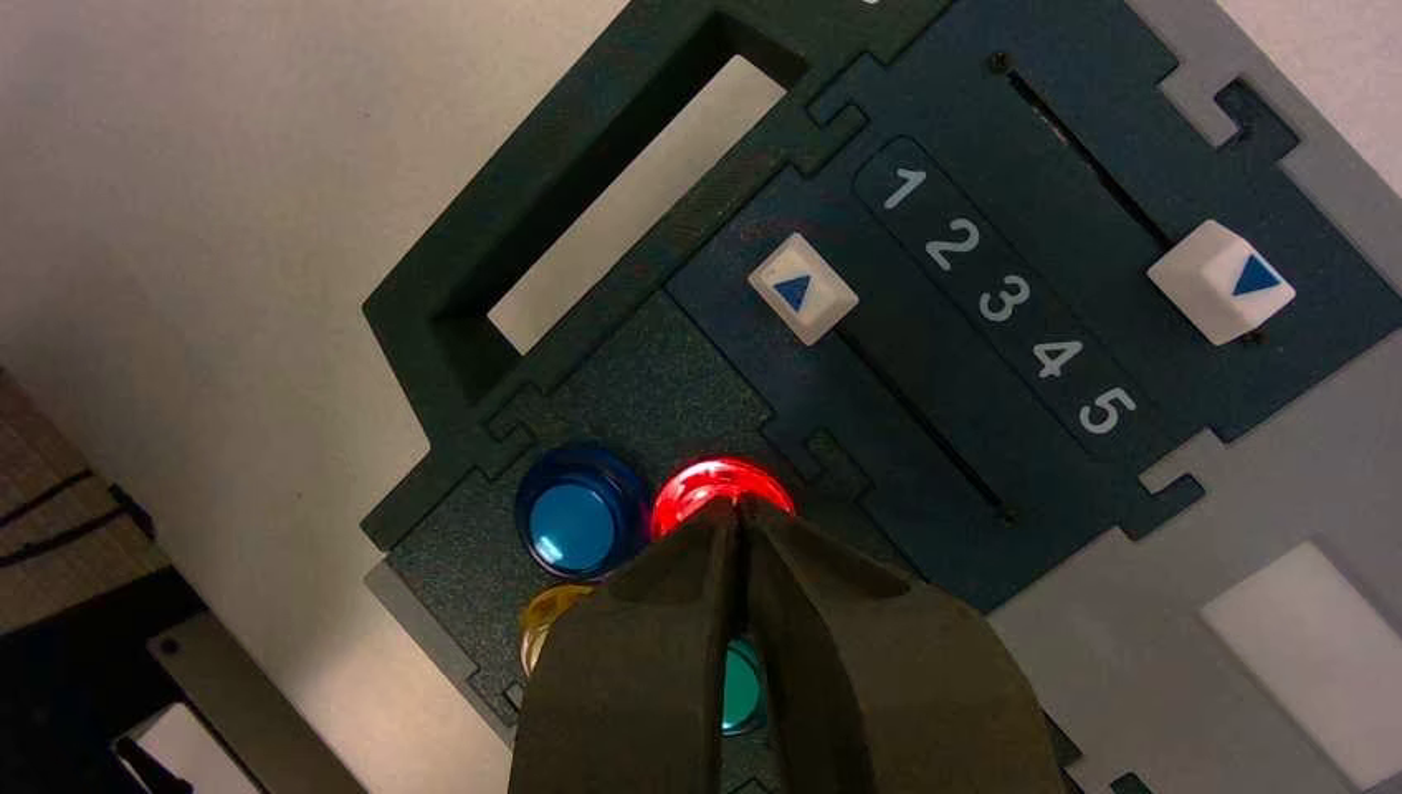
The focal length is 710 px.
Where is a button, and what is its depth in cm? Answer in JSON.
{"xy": [1214, 273], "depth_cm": 11.9}
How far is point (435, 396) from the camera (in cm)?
16.5
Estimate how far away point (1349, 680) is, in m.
0.14
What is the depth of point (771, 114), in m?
0.14
